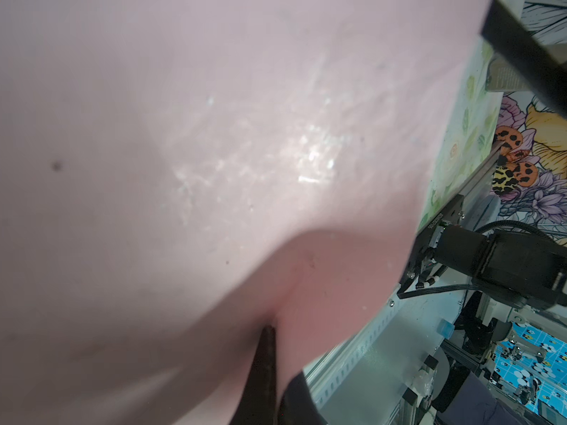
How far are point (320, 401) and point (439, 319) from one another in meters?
0.491

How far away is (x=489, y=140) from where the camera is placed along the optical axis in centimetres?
47.3

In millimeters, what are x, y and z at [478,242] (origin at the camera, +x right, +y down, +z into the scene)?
(275, 39, 347)

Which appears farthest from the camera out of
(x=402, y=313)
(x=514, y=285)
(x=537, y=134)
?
(x=537, y=134)

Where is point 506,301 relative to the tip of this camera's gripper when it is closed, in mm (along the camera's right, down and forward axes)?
(294, 60, 229)

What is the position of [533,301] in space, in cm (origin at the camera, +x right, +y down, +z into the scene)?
(30.0, 10.0, 30.0)

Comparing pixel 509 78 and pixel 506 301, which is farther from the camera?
pixel 509 78

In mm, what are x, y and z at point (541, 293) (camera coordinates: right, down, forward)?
(299, 87, 290)

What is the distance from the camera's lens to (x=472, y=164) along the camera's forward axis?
446 millimetres

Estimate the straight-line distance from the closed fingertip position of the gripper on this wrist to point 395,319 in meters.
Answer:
0.400

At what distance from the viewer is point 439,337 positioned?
2.371ft

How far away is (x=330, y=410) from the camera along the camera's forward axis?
1.172ft

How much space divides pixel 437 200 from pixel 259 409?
41.6 cm

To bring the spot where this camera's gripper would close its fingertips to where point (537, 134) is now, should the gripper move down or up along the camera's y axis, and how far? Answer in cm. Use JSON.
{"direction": "up", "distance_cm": 19.5}

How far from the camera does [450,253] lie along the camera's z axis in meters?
0.372

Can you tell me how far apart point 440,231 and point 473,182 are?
0.177 m

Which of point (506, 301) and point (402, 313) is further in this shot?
point (402, 313)

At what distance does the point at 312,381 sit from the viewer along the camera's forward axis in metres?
0.294

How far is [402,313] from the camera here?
17.41 inches

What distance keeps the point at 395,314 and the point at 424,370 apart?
41.2cm

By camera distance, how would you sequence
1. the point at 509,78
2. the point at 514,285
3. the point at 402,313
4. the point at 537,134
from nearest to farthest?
the point at 514,285 → the point at 509,78 → the point at 402,313 → the point at 537,134

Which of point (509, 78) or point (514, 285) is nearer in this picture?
point (514, 285)

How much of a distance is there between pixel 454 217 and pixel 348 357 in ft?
0.985

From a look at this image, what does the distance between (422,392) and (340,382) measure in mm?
474

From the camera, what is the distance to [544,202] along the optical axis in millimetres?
533

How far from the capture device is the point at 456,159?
1.258 ft
